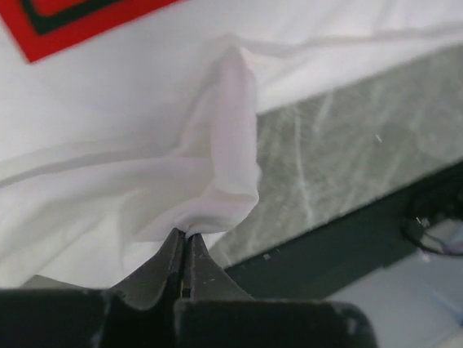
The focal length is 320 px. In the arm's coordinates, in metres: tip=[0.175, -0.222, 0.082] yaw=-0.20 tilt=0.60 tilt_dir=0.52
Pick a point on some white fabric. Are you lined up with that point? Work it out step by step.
White fabric: at (103, 145)
Going straight down, the gripper lands at: (141, 177)
Offset right in the picture ≈ -0.021 m
Offset up in the picture ≈ 0.024 m
Picture right, in the arm's axes = (cos(yaw), sin(yaw)) = (cos(-0.20), sin(-0.20)) = (0.980, -0.199)
Picture up, in the arm's axes = (-sin(yaw), cos(yaw)) = (0.199, 0.980)
Move = offset right × picture right + offset up × picture up = -0.021 × (0.980, -0.199) + 0.024 × (0.199, 0.980) = (-0.016, 0.028) m
Target = tip + move = (0.175, -0.222) + (-0.016, 0.028) = (0.159, -0.194) m
Distance to move = √((-0.016)² + 0.028²) = 0.032 m
Lined up (within 0.02 m)? 0.032 ≥ 0.02, so no
